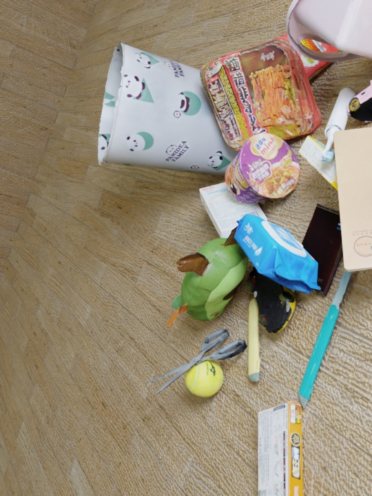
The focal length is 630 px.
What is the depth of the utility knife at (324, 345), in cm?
88.4
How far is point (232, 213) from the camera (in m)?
1.125
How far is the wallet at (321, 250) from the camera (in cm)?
94.5
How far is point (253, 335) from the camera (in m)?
1.019
